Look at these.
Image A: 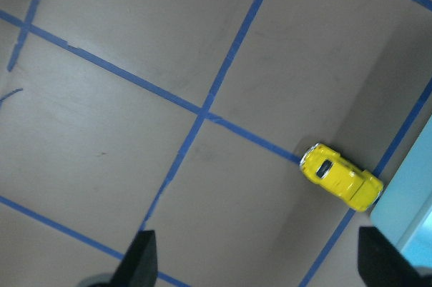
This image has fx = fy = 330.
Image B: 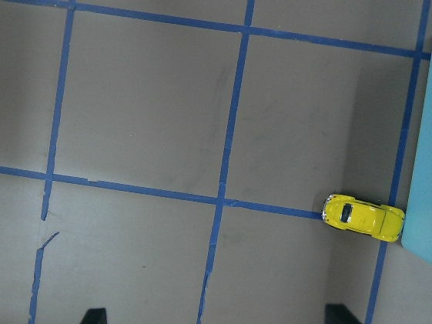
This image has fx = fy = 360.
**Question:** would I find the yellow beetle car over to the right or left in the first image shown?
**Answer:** right

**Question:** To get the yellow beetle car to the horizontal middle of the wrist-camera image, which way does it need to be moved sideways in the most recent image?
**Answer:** left

